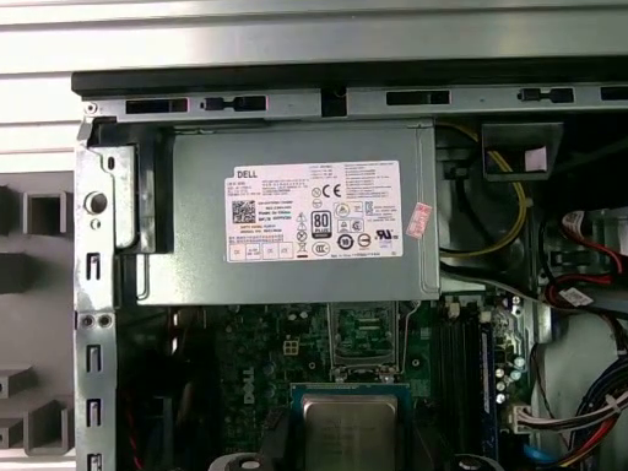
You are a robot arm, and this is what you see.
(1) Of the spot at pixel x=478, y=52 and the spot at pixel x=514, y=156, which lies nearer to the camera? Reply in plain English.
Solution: The nearer one is the spot at pixel x=514, y=156.
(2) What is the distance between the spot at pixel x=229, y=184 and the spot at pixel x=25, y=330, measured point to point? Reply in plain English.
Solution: It's about 0.258 m.
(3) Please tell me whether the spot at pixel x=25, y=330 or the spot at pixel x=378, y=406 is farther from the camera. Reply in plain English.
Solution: That would be the spot at pixel x=25, y=330.
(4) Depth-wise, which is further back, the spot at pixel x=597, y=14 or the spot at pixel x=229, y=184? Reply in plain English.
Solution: The farther one is the spot at pixel x=597, y=14.
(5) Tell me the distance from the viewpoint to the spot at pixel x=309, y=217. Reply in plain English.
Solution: Depth: 0.215 m.
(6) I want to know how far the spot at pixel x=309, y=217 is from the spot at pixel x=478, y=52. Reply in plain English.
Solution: 0.248 m or so.
